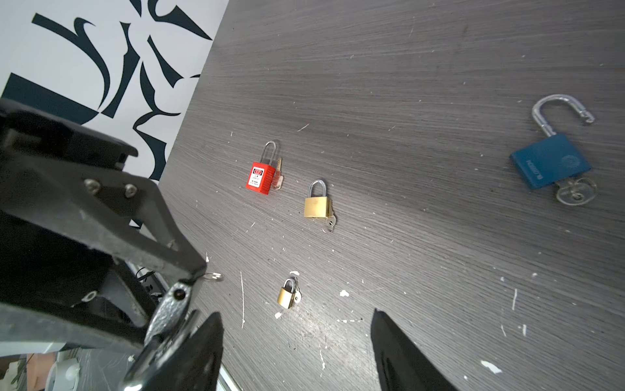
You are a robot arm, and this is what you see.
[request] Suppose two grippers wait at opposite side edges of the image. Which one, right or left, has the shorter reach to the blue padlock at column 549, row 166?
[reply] Right.
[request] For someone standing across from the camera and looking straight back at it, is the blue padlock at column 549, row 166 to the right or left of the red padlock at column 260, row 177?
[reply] Left.
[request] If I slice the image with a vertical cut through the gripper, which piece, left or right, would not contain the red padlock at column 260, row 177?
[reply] Right.
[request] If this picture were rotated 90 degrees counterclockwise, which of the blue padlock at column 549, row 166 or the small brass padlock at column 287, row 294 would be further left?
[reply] The blue padlock.
